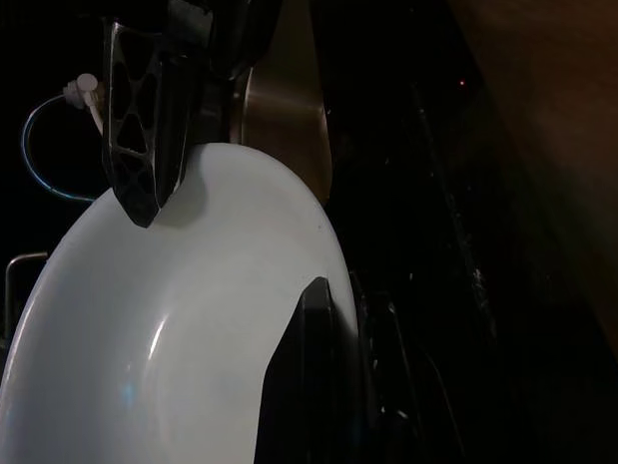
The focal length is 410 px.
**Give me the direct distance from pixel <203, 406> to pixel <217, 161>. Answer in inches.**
The Euclidean distance from pixel <203, 406> to pixel <217, 161> measures 3.5 inches.

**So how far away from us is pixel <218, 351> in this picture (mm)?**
The depth of pixel <218, 351> is 147 millimeters.

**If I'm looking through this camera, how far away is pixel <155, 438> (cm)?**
From the lens, pixel <155, 438> is about 15.0 centimeters away.

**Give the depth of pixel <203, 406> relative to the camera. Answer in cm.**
Pixel <203, 406> sits 14.5 centimeters from the camera.

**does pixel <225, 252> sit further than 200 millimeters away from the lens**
no

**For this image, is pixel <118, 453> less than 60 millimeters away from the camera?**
no

